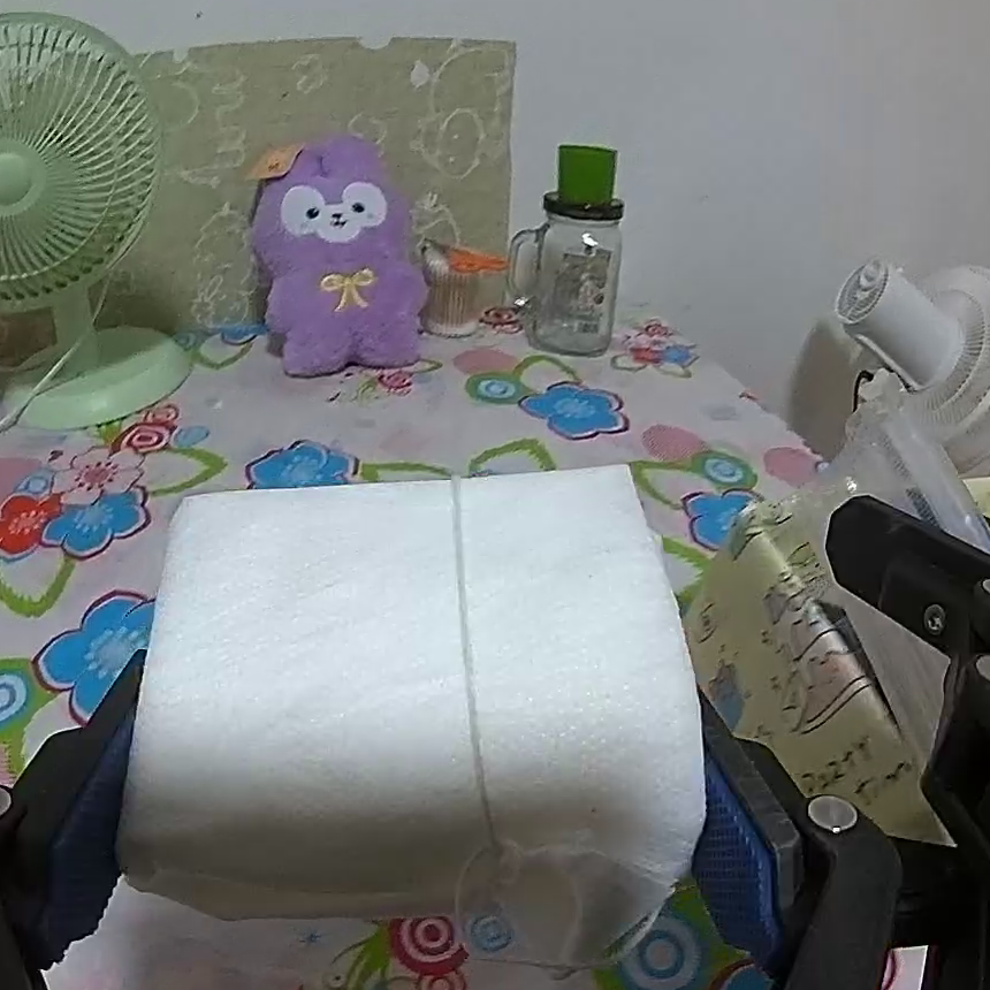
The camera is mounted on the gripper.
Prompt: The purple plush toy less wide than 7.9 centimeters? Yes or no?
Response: no

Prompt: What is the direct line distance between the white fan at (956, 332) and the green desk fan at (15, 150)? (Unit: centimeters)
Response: about 95.9 centimeters

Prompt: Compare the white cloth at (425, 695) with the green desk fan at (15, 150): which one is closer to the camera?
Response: the white cloth

